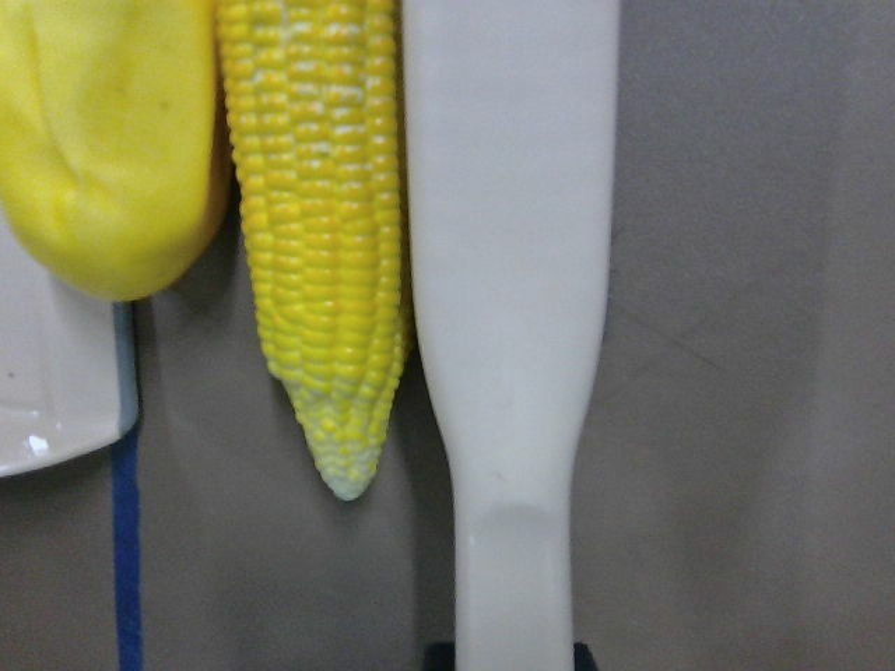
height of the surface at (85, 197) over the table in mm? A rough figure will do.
43mm
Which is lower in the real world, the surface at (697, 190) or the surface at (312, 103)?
the surface at (697, 190)
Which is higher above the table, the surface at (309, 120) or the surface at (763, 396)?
the surface at (309, 120)
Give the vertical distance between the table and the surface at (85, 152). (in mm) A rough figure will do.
43mm
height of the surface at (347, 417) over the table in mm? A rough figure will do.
31mm
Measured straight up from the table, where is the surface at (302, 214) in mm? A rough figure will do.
40mm
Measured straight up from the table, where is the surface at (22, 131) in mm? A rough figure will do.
45mm
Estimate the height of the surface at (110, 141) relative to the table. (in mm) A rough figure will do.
42mm
